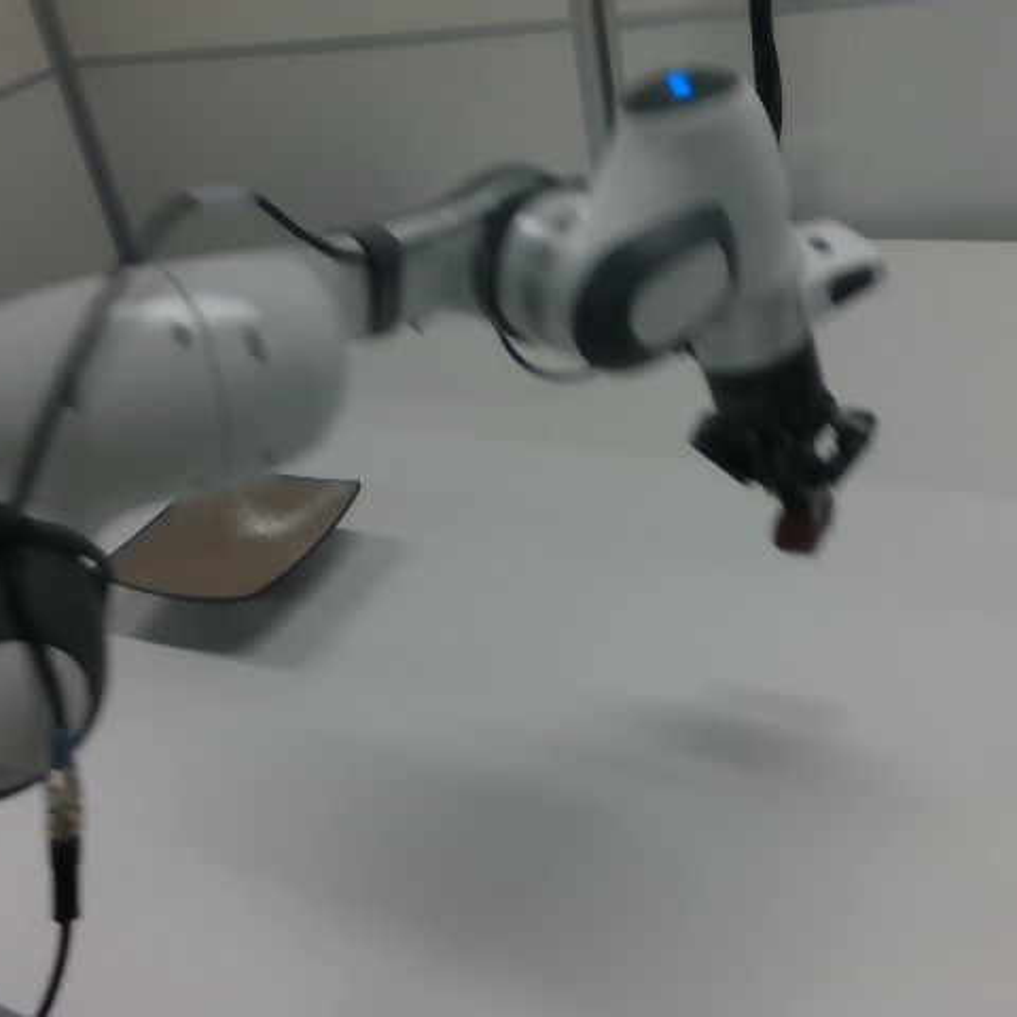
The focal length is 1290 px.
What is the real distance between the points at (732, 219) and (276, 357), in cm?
29.1
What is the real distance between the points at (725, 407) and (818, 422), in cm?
6.5
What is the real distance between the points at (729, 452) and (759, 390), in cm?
10.2
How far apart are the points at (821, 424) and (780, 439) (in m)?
0.029
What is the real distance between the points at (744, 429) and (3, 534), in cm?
52.1
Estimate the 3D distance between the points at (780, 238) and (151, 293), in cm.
37.9
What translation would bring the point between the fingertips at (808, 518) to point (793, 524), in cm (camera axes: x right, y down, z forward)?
-1.2, 0.5, -0.5
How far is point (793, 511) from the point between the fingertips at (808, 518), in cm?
2.1
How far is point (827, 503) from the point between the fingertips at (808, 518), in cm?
2.4
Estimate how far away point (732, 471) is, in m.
0.919
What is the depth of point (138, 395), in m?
0.548
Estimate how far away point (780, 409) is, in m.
0.828
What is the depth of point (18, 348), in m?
0.534
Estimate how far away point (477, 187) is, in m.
0.773
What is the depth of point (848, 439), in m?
0.862
